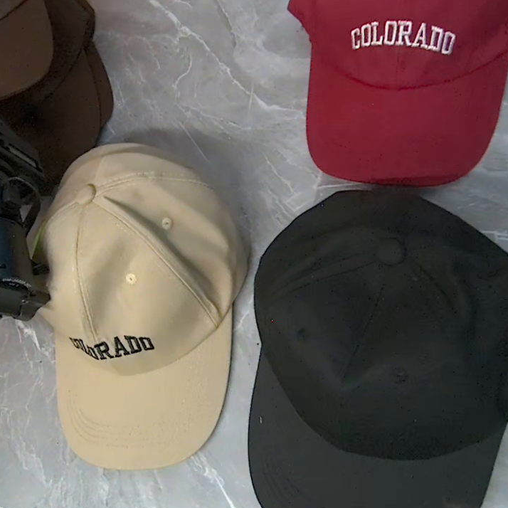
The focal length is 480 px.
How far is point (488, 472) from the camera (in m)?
0.333
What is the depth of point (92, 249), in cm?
35.5
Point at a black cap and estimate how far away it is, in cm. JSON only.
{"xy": [388, 365], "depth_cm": 27.5}
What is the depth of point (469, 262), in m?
0.279
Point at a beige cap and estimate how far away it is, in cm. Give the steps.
Pixel: (146, 277)
Edges: (138, 144), (152, 468)
Apparent size = √((152 − 138)² + (468 − 144)²) = 324 px
Real size ≈ 26.1 cm
Depth = focal length × real size / apparent size = 480 × 26.1 / 324 = 38.7 cm
